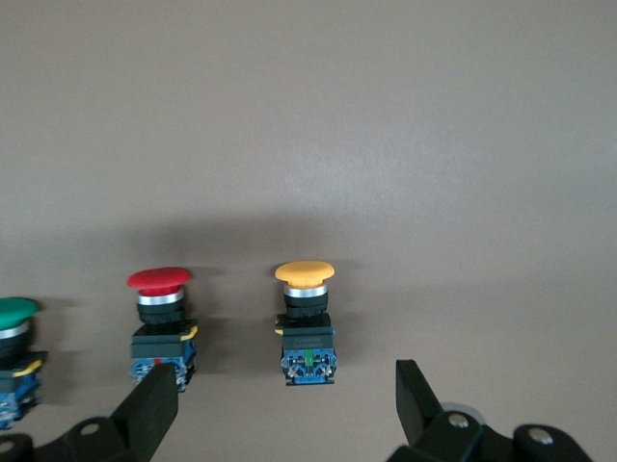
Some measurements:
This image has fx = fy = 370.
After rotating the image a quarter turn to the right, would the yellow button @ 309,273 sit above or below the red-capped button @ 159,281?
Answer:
below
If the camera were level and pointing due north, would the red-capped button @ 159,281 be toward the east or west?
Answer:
west
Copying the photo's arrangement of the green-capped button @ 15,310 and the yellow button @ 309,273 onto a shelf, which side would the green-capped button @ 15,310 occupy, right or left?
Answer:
left
